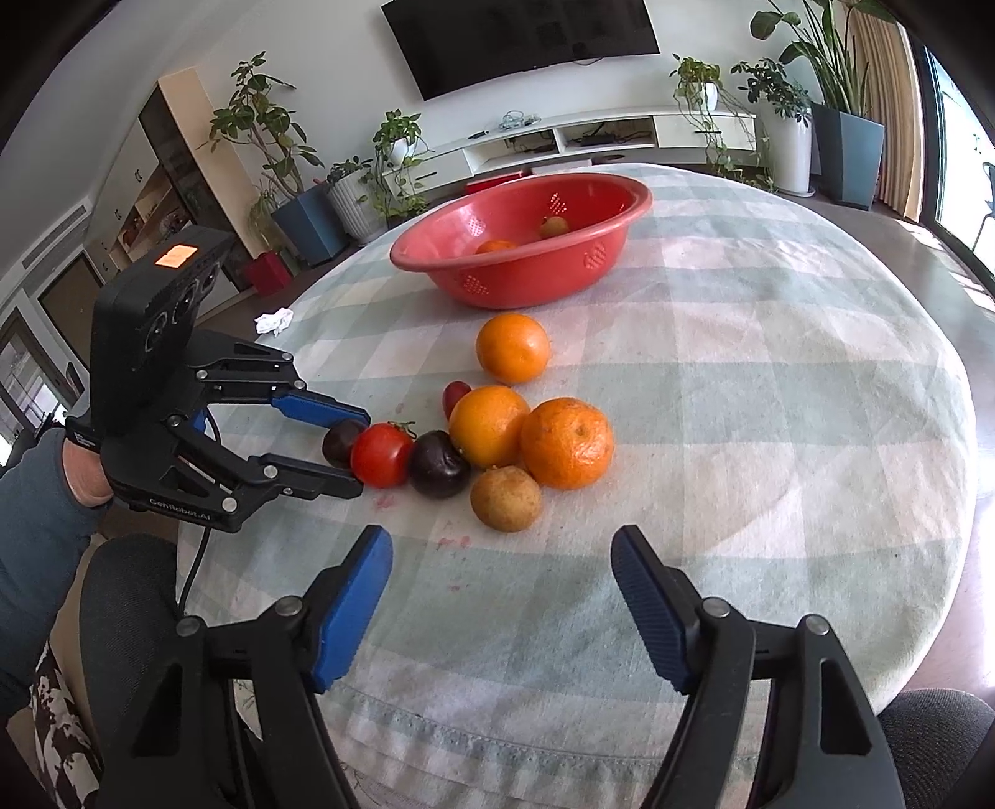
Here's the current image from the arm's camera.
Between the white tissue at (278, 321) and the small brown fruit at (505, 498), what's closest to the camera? The small brown fruit.
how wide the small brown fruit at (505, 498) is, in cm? Just about 2.8 cm.
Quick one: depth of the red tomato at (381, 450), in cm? The camera is 17.4 cm from the red tomato at (381, 450).
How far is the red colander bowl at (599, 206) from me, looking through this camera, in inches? Roughly 10.8 in from the viewpoint.
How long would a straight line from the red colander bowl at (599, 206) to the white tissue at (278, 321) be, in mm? It comes to 367 mm.
